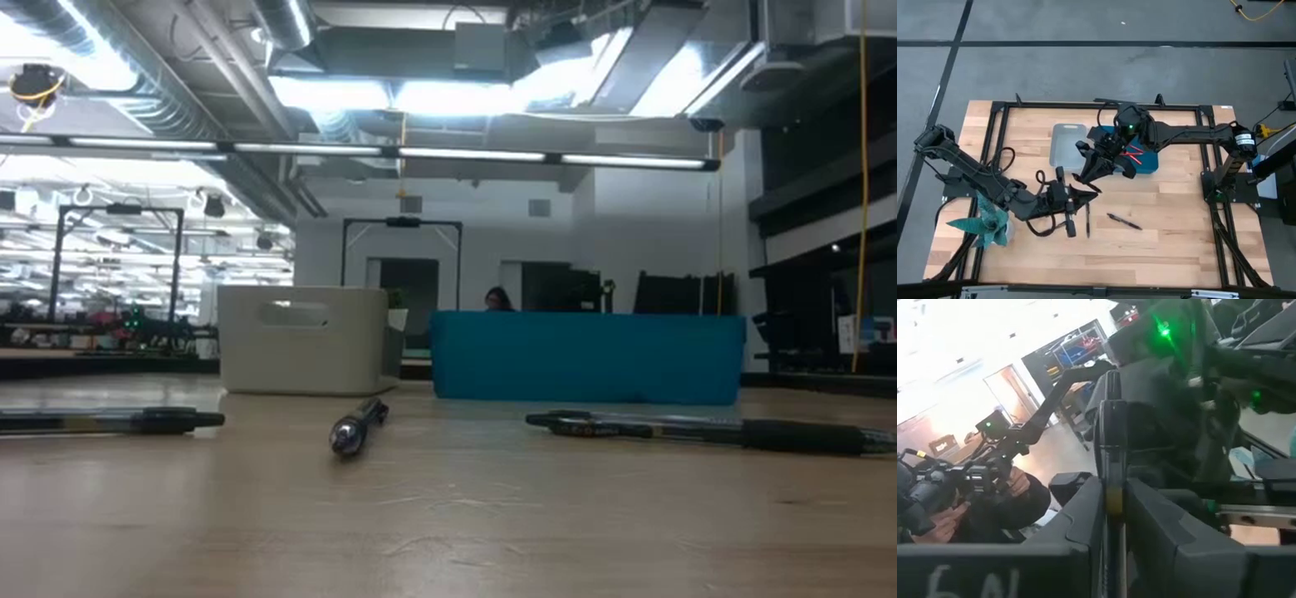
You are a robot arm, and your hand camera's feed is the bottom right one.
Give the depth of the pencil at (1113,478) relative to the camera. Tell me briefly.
Looking through the camera, the pencil at (1113,478) is about 0.10 m away.
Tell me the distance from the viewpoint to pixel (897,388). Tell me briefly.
The range from the camera to pixel (897,388) is 3.96 m.
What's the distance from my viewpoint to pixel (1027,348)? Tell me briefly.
The distance from the camera to pixel (1027,348) is 4.84 m.
